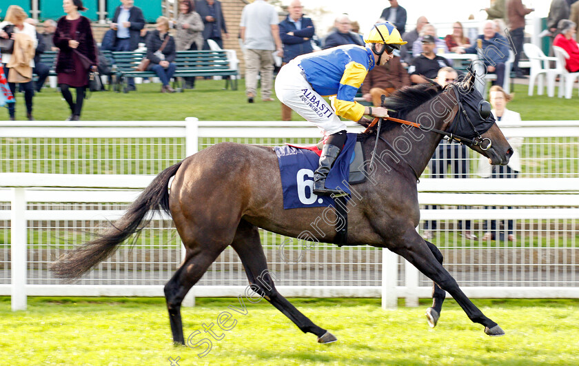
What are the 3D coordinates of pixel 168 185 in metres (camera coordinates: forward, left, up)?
(4.25, 0.75, -0.01)

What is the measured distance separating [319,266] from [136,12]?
330 inches

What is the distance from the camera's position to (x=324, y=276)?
5160 mm

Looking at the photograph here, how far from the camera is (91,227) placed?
4.95 metres

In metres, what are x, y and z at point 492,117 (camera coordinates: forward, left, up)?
(4.27, -1.27, 0.41)

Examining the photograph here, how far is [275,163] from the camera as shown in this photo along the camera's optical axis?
13.2 ft

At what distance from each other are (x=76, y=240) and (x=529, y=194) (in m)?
3.37

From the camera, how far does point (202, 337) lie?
4.25 m

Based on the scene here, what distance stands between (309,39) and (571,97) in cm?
469

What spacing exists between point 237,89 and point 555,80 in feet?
18.8

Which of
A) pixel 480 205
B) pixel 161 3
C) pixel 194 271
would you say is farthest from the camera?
pixel 161 3

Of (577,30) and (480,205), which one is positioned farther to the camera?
(577,30)

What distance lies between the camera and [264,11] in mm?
9734

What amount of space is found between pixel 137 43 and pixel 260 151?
29.9 ft

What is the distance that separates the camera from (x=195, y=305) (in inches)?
202

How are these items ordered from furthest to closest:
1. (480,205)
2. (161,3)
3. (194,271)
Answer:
1. (161,3)
2. (480,205)
3. (194,271)

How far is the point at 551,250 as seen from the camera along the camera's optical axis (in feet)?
16.2

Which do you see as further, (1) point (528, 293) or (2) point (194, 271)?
(1) point (528, 293)

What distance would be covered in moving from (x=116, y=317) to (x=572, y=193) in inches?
145

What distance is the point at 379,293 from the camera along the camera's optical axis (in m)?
5.11

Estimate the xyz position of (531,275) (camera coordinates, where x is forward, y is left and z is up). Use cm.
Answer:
(503, -178, -68)

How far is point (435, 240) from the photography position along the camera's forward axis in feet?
16.3
